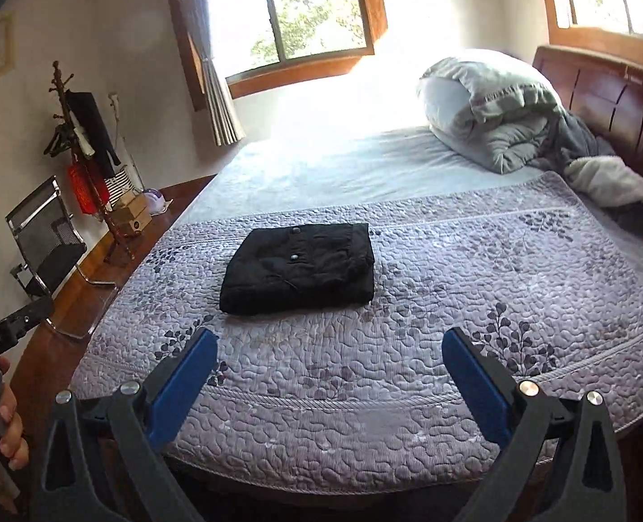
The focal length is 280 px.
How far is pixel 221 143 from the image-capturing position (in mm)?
2100

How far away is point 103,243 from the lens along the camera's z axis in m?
2.049

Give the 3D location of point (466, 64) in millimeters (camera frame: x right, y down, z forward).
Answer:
(569, -775, 770)

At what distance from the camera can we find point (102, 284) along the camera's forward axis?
170.2 centimetres

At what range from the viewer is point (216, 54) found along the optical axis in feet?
5.484

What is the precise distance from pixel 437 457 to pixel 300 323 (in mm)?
349

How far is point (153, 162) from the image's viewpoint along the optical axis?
2409mm

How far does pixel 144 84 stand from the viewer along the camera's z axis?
1.849 meters

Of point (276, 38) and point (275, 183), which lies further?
point (276, 38)

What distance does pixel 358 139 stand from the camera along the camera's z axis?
1417 millimetres

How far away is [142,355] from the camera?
0.508 metres

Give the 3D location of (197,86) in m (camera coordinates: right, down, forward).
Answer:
(-1.107, -1.528, 1.895)

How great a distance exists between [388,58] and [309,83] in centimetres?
66.4

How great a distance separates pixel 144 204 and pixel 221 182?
1.642 m

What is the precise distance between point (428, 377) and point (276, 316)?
1.039ft

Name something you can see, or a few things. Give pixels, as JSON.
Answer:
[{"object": "wooden headboard", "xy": [621, 94]}]

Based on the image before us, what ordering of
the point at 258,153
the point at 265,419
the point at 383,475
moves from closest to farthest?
the point at 383,475, the point at 265,419, the point at 258,153

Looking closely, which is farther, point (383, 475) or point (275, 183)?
point (275, 183)
